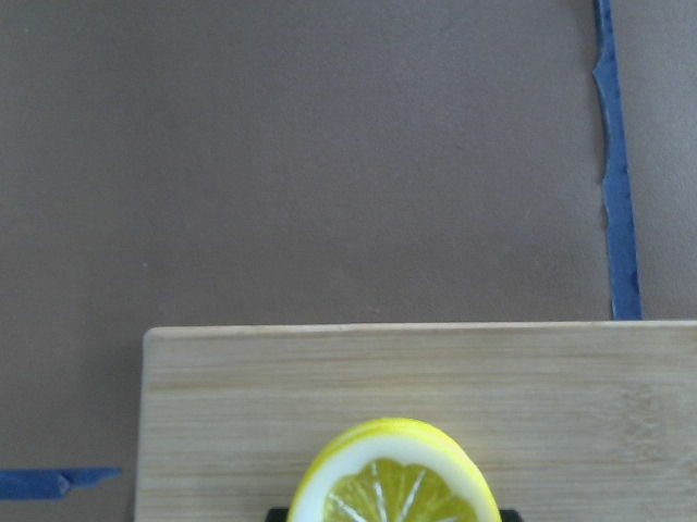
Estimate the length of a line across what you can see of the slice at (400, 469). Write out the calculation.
Physical span ≈ 4.3 cm
Opposite edges: (307, 469), (479, 469)
Apparent span = 479 - 307 = 172 px
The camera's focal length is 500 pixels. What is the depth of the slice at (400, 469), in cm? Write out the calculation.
Distance = focal length * physical span / apparent span = 500 * 4.3 / 172 = 12.5 cm
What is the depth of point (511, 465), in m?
0.16
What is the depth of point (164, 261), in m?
0.18
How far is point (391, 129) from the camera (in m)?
0.19
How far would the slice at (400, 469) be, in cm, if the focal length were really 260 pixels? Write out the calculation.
Distance = focal length * physical span / apparent span = 260 * 4.3 / 172 = 6.5 cm
